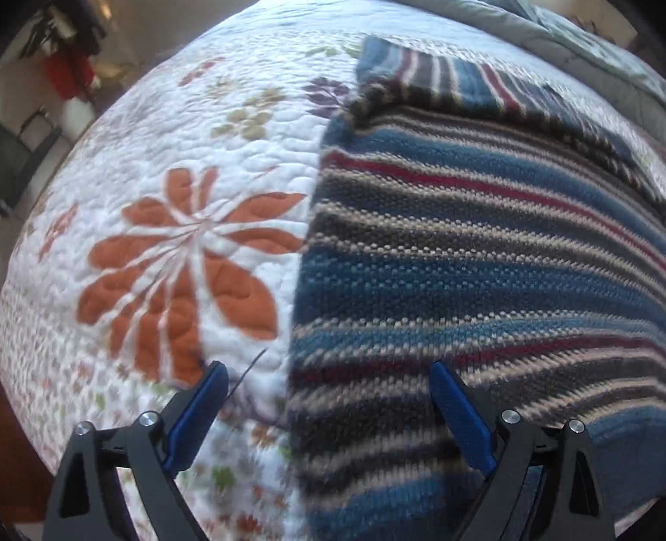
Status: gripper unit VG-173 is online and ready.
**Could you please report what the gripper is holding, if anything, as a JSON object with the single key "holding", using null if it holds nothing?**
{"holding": null}

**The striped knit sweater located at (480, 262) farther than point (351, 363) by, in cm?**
2.3

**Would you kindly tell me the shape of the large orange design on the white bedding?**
It is shaped like a flower with rounded petals spreading out from a center.

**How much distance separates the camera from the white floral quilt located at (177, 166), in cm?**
18.1

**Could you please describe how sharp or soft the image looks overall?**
Somewhat soft and slightly blurry

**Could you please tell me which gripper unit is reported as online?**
VG-173

